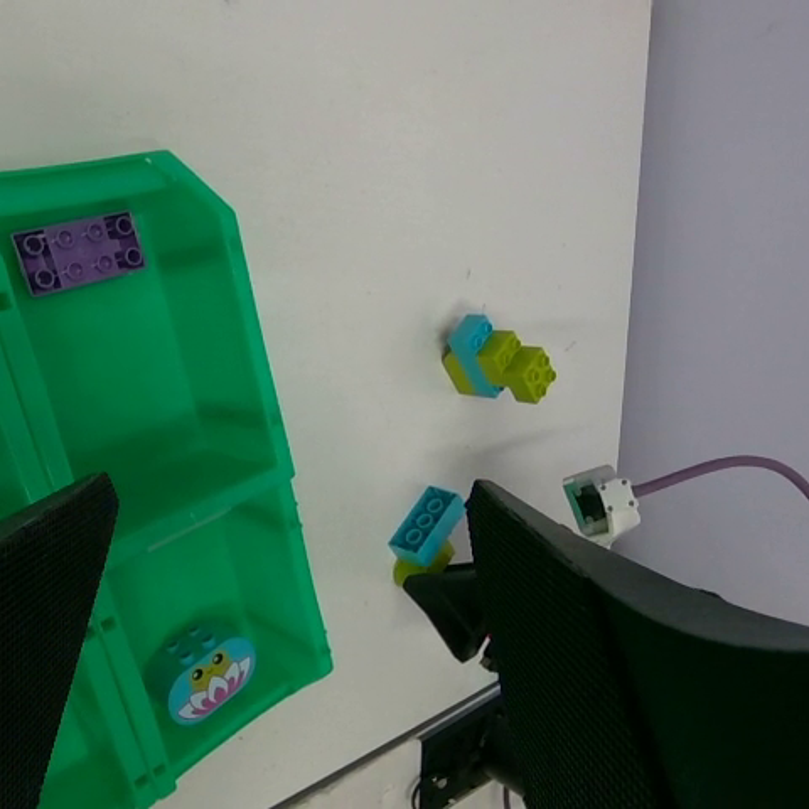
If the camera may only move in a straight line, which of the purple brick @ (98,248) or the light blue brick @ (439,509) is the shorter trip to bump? the purple brick
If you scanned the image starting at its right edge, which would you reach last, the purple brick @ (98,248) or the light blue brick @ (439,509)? the purple brick
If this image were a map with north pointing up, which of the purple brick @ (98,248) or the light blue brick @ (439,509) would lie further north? the purple brick
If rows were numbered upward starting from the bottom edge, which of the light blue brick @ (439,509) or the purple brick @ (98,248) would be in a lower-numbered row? the light blue brick
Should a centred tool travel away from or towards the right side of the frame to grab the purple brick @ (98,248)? away from
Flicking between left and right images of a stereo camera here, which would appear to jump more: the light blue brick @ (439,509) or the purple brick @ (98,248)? the purple brick
